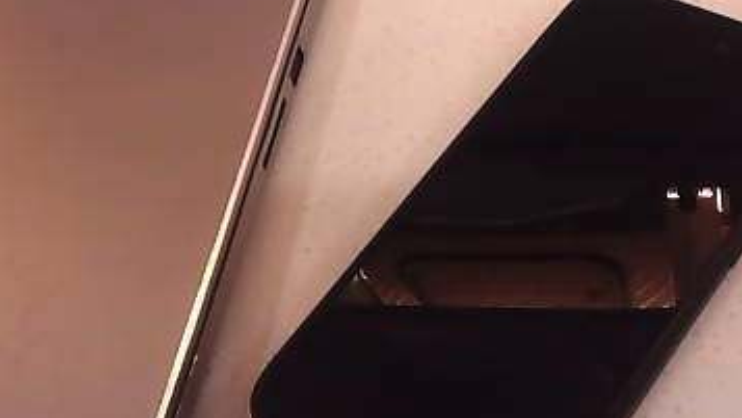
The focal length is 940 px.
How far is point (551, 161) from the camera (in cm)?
25.3
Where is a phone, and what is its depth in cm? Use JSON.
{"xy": [462, 381], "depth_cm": 22.3}
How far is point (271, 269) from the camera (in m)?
0.267
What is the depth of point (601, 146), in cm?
25.2
